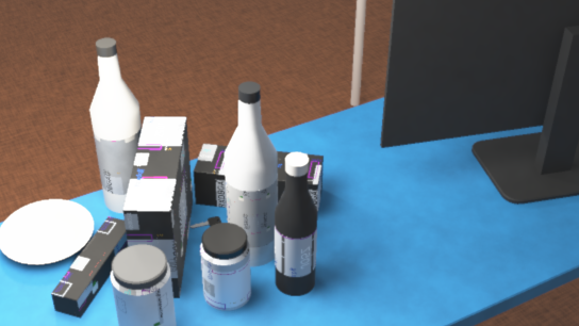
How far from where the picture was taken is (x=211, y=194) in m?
1.404

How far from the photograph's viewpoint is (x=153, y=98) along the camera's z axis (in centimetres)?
278.6

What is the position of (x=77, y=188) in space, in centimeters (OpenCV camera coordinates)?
(-60.7, 7.2, 242.4)

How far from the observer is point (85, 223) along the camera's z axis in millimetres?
1363

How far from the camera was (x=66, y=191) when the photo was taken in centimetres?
241.3

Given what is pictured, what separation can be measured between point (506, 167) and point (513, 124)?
9.6 centimetres

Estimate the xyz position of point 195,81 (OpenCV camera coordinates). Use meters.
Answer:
(-0.318, -0.274, 2.869)

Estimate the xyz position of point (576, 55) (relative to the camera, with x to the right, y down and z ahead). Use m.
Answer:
(0.439, -0.164, 1.336)

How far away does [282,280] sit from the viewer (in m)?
1.254

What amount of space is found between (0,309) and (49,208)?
21.1 centimetres

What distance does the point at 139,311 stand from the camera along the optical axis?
3.673 ft

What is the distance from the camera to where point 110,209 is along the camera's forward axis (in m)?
1.410

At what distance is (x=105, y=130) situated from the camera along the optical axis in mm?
1301

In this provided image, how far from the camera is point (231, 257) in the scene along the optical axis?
1.174m
